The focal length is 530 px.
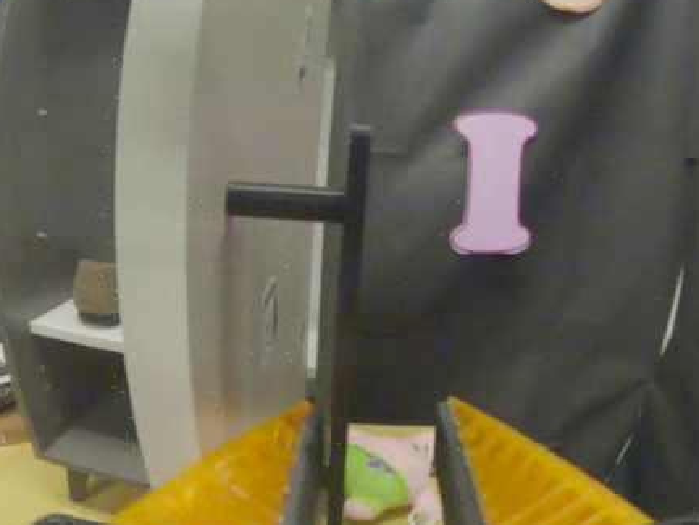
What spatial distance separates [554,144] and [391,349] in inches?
22.98

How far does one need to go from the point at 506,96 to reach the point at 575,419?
0.860m

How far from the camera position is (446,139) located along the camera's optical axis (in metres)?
0.972

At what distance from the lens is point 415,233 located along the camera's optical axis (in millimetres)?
1024

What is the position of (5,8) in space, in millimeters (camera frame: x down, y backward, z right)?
(-293, -408, -370)

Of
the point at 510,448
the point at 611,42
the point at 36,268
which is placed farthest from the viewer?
the point at 611,42

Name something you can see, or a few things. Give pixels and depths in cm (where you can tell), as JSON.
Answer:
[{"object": "orange basket", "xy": [535, 478], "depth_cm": 10.8}, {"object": "brown shoe", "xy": [97, 291], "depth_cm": 55.8}, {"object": "black door handle", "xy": [339, 325]}, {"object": "grey cabinet door", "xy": [220, 149]}, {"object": "shoe cabinet", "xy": [50, 149], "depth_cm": 56.1}]

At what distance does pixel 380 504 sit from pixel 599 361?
2.225ft

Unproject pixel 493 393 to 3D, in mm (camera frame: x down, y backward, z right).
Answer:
(341, -1125, 317)

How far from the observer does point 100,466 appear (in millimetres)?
587

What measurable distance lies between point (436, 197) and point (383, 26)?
0.397m

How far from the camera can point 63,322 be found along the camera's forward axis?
0.572 m

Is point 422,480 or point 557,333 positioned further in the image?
point 557,333

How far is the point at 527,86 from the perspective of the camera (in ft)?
3.052

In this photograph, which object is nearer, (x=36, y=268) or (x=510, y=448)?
(x=510, y=448)

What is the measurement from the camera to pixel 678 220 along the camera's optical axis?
0.974 m

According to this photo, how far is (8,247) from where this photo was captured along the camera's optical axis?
1.659 feet

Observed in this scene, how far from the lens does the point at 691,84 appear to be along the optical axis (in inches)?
34.91
